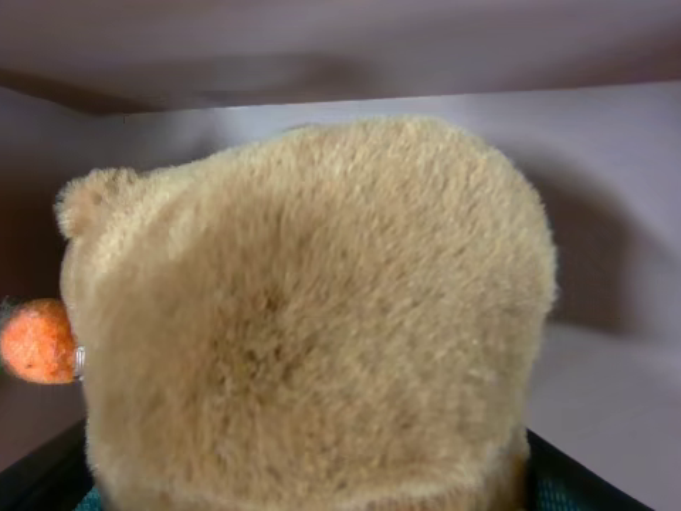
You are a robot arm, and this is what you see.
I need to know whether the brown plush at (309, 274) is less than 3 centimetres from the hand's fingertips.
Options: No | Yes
No
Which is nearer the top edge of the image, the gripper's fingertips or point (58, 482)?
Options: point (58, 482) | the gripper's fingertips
the gripper's fingertips
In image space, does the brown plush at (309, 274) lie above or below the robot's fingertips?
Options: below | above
above
